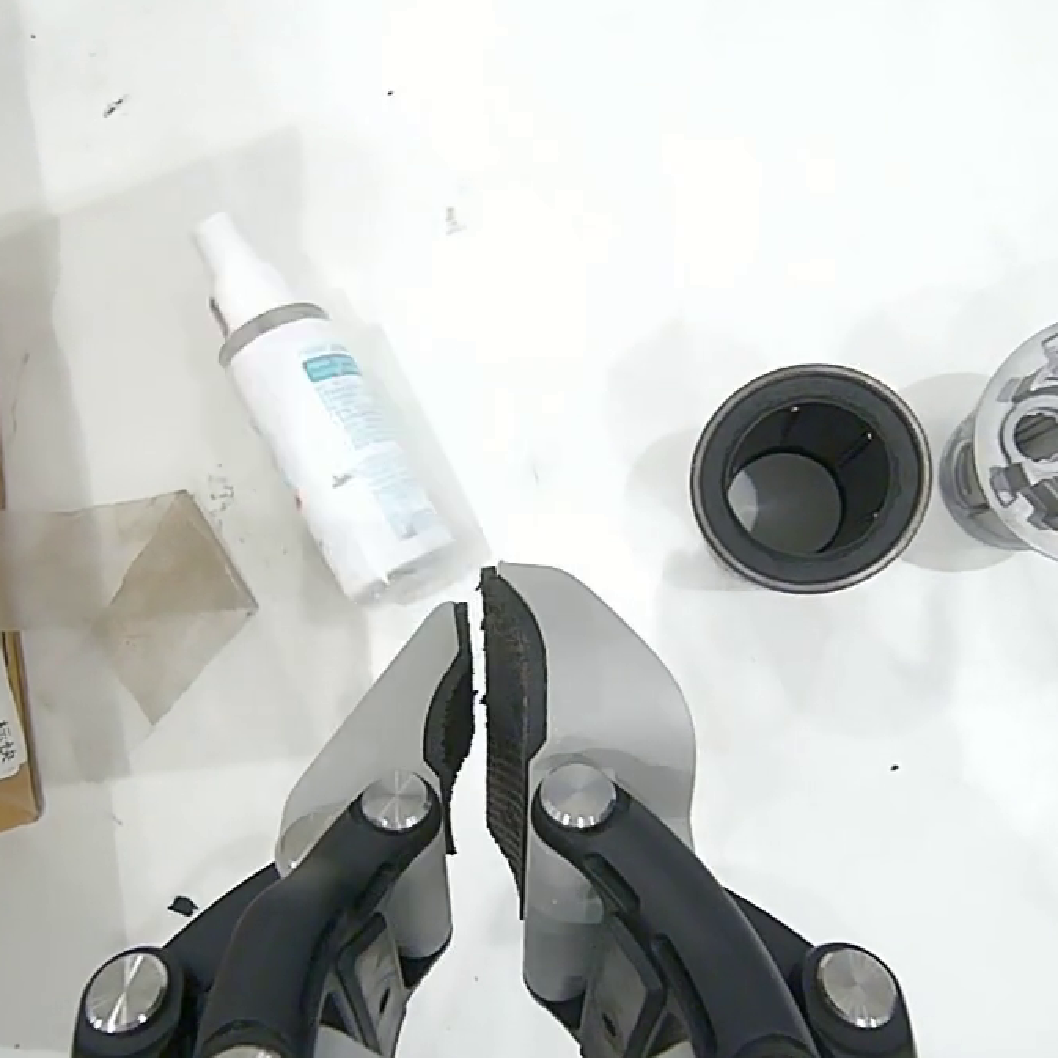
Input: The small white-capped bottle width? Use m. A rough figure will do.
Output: 0.04 metres
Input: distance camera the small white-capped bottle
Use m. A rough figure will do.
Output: 0.25 metres
